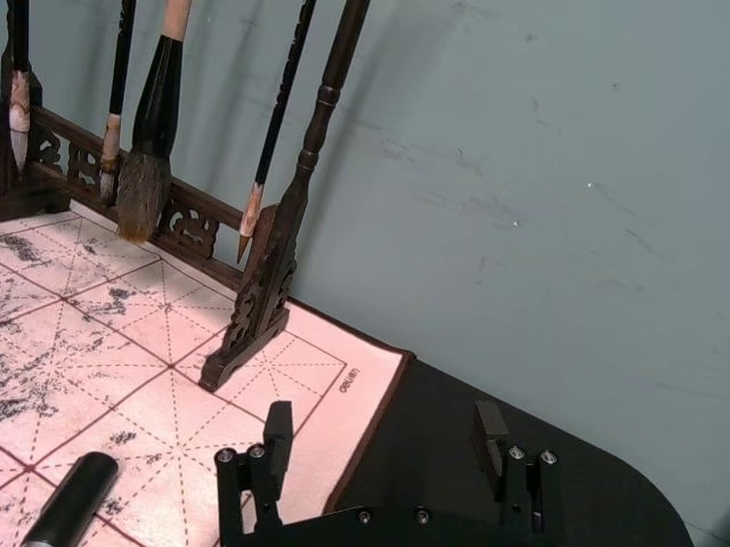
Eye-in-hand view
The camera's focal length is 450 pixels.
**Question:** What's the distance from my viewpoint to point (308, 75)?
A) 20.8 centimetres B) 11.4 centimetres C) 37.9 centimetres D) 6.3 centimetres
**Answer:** C) 37.9 centimetres

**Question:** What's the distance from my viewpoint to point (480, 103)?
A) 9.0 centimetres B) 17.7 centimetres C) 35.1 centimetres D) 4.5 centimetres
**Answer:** C) 35.1 centimetres

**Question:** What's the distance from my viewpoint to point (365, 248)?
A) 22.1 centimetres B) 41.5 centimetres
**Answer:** B) 41.5 centimetres

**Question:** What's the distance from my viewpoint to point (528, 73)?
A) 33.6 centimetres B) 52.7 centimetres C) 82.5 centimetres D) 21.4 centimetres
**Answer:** A) 33.6 centimetres

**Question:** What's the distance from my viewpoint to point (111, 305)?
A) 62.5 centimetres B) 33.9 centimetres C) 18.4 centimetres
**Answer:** B) 33.9 centimetres

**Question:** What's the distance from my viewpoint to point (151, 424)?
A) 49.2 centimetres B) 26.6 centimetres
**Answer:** B) 26.6 centimetres

